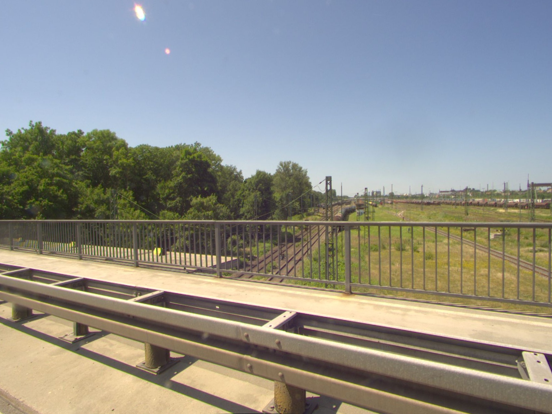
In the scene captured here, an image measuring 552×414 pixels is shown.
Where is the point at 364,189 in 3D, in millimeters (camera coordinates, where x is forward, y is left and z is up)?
(64121, -16422, 3108)

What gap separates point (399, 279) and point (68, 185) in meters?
45.5

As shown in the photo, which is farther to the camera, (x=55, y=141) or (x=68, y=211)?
(x=55, y=141)

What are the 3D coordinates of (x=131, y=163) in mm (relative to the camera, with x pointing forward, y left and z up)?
(61230, 26646, 7815)

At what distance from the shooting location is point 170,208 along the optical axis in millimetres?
66473

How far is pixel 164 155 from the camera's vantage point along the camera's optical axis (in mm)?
74805

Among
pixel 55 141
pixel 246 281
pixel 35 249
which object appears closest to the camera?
pixel 35 249

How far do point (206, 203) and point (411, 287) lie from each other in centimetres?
3026

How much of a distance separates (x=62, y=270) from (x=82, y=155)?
250 ft

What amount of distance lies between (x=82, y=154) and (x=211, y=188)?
97.5ft

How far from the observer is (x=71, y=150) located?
60.6 metres

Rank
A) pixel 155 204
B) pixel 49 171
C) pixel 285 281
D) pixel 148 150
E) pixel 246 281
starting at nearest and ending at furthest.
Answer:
pixel 285 281 < pixel 246 281 < pixel 49 171 < pixel 155 204 < pixel 148 150

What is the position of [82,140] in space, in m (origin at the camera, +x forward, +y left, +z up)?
(61.38, 36.14, 11.84)

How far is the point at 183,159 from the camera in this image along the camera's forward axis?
6856cm

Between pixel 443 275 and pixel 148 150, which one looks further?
pixel 148 150

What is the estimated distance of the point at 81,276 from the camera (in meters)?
6.42

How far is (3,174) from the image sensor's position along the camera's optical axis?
40263mm

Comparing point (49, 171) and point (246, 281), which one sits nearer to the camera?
point (246, 281)

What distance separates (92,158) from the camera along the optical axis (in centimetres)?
5945

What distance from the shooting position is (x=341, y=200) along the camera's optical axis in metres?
53.4

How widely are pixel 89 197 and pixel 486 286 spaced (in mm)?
51307

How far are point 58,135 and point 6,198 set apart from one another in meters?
31.5

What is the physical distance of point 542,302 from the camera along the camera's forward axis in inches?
1234
